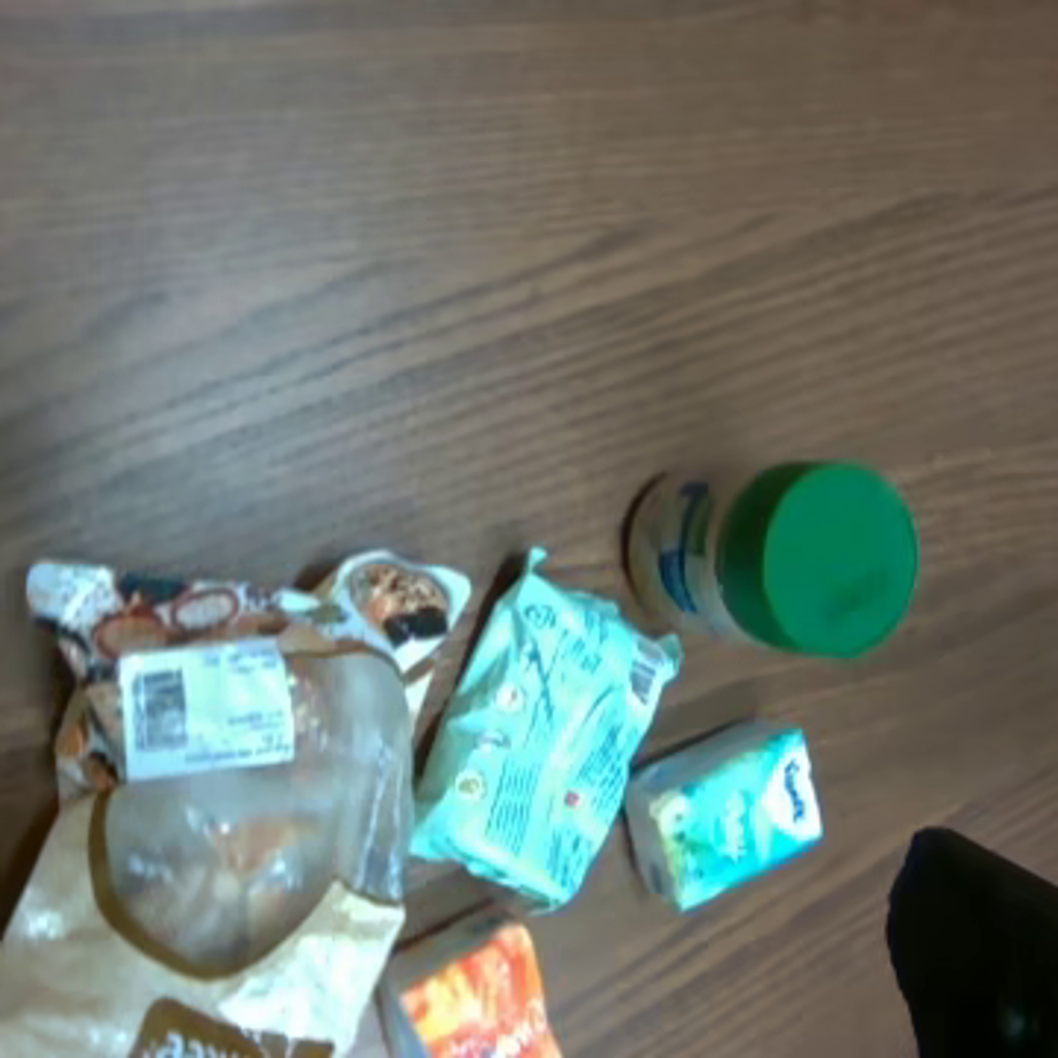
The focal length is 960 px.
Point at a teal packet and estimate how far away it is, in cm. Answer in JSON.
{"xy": [724, 797], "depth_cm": 37.2}
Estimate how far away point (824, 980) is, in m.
0.427
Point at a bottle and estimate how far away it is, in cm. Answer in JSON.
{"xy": [768, 556], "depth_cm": 30.6}
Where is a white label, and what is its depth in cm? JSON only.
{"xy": [207, 703], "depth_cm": 27.8}
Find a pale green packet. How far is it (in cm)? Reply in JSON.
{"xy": [565, 677], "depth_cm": 34.9}
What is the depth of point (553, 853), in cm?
34.4
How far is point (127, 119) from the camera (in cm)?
31.6
